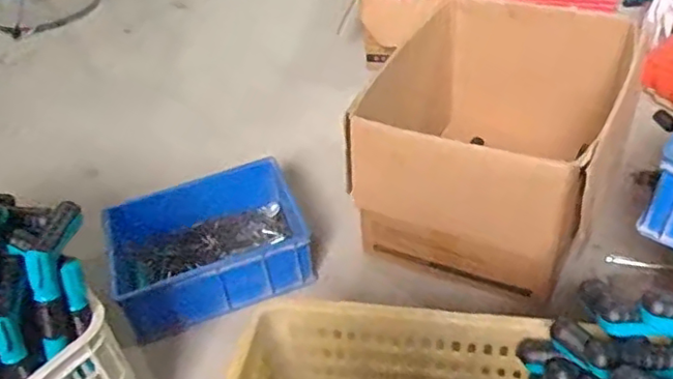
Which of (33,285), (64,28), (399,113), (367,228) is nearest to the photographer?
(33,285)

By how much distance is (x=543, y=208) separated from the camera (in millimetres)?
1280

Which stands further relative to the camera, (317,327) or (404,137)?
(404,137)

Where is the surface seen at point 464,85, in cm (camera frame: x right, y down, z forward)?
(32.1, -26.1, 155.0)

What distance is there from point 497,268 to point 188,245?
70.6 centimetres

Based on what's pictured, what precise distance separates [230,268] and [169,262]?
0.22 m

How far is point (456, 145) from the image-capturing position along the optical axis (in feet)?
4.11

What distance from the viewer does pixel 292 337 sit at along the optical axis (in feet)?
2.96

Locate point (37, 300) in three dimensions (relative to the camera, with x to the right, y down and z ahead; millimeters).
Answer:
(-406, 151, 840)

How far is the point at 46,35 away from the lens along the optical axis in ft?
7.70

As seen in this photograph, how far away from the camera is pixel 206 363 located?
3.794 feet

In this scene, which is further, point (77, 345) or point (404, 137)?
point (404, 137)

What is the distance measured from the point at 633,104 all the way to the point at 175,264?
1.13 metres

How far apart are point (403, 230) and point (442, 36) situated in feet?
1.55

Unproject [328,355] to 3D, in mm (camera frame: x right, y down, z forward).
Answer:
(-12, 251, 932)

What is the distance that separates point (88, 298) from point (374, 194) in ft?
2.01

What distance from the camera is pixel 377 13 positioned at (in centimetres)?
215.6

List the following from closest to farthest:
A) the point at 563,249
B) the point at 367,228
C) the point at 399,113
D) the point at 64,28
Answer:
the point at 563,249 < the point at 367,228 < the point at 399,113 < the point at 64,28

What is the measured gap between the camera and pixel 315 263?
4.563ft

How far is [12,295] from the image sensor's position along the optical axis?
2.683ft

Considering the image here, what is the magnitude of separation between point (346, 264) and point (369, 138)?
30.8 cm

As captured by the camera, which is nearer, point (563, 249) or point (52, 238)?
point (52, 238)

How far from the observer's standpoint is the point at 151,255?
139.8cm
